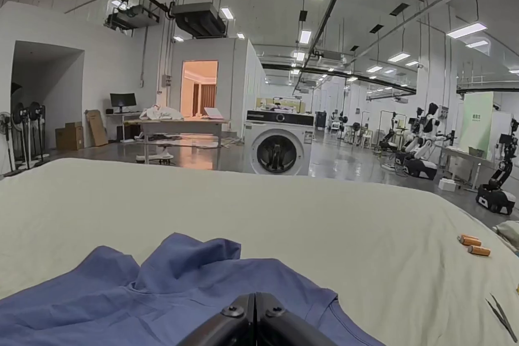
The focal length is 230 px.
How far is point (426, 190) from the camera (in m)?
3.253
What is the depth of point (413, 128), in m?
4.862
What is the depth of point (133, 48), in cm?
525.1
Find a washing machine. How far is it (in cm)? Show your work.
Position in the image: (278, 139)
Edges: (244, 140), (311, 145)
Size in the image = √((311 − 244)² + (145 − 140)²) = 67 px
True size ≈ 58.5 cm
Depth = focal length × true size / size in the image = 230 × 58.5 / 67 = 200.8 cm
